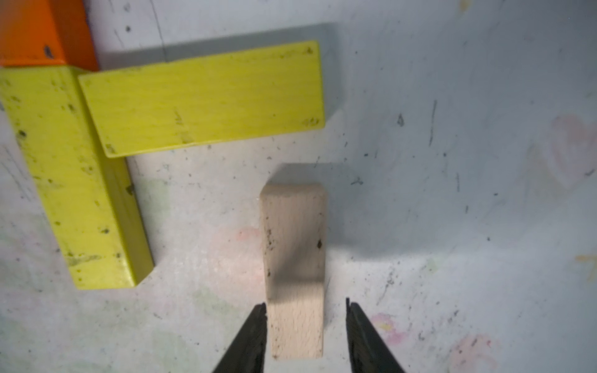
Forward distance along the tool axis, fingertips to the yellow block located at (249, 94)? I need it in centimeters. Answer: 2.7
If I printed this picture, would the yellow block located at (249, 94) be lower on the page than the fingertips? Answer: no
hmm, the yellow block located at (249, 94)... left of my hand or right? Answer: left
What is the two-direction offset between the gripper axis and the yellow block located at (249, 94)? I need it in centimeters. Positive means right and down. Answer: [-2.1, -8.4]
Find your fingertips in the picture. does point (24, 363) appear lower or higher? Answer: lower
